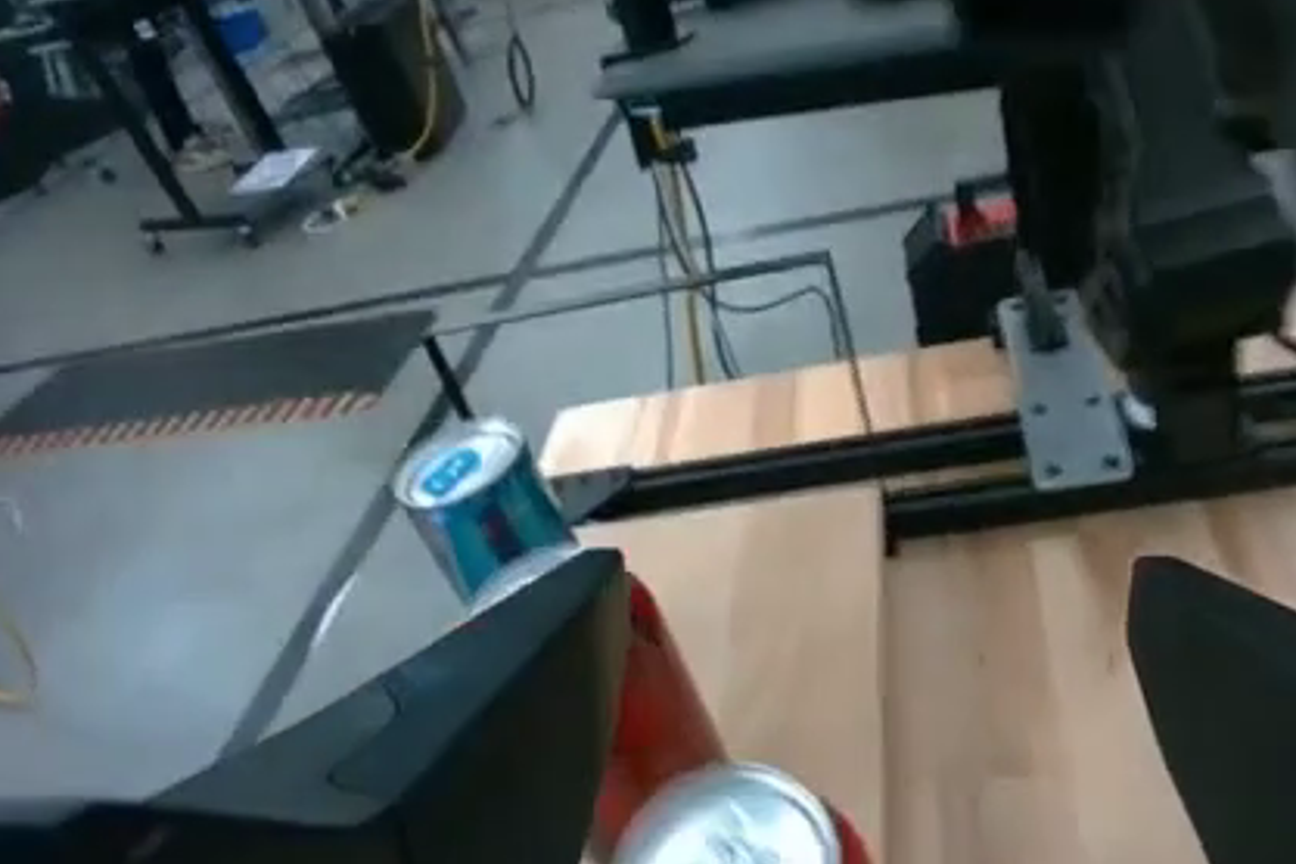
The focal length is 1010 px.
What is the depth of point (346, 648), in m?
1.882
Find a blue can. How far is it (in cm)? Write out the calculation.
Location: (473, 492)
Opposite edges: (422, 541), (536, 470)
Apparent span = sqrt((536 - 422)^2 + (541 - 470)^2) = 134 px
Real span ≈ 4.9 cm
Distance from the camera = focal length * real span / apparent span = 1010 * 4.9 / 134 = 36.9 cm
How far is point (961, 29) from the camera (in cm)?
22.3
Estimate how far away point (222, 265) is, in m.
3.705
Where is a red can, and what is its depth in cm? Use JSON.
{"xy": [666, 735], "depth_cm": 33.8}
